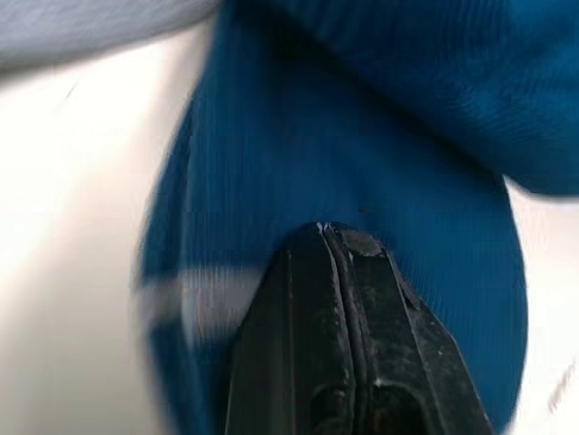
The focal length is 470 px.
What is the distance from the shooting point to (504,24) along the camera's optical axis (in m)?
0.072

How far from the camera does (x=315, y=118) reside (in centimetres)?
9.8

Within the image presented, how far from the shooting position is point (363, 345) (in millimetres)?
60

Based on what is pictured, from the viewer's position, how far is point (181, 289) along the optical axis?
0.080 meters

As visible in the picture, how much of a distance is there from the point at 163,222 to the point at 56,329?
3.0cm

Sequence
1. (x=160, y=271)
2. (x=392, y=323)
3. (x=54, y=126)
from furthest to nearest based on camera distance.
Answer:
(x=54, y=126) → (x=160, y=271) → (x=392, y=323)

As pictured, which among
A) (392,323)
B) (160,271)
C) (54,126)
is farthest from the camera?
(54,126)

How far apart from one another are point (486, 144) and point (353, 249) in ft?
0.134

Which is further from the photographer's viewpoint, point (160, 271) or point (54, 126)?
point (54, 126)

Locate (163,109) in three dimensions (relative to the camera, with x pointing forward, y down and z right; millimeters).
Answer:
(115, -27, -31)

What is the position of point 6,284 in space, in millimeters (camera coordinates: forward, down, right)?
(92, 13, -56)

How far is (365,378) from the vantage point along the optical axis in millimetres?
57

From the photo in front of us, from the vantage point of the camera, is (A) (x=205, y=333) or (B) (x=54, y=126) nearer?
(A) (x=205, y=333)

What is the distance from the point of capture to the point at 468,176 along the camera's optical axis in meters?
0.102

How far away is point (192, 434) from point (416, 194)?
6.3cm

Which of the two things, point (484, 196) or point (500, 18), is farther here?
point (484, 196)

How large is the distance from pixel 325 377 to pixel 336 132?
0.056m

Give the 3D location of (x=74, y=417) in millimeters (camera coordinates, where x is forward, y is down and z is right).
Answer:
(85, 36, -39)

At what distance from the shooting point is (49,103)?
0.362 ft

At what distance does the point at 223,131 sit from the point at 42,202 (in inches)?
1.71

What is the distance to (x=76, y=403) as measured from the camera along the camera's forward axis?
0.086 m

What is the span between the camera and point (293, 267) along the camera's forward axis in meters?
0.072
